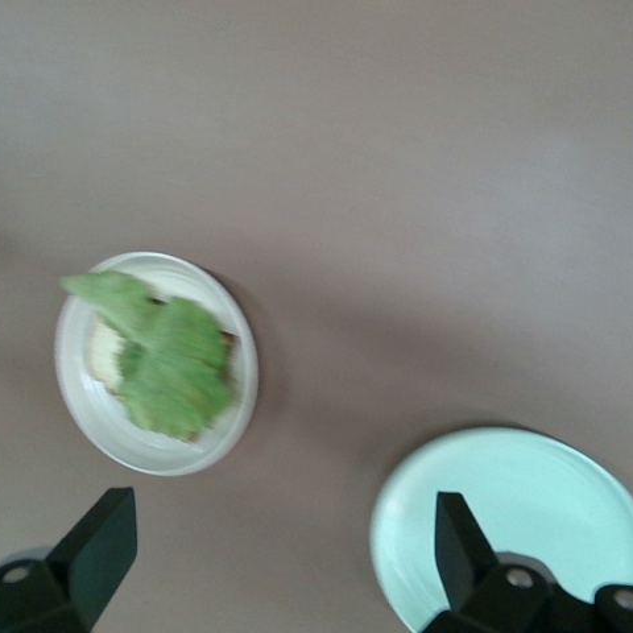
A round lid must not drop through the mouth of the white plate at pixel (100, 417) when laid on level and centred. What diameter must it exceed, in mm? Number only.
183

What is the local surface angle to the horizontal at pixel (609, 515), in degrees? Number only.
23

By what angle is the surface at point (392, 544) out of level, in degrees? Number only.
32

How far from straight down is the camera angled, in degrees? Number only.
17

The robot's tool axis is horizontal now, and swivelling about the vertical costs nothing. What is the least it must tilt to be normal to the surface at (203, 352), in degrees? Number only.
53

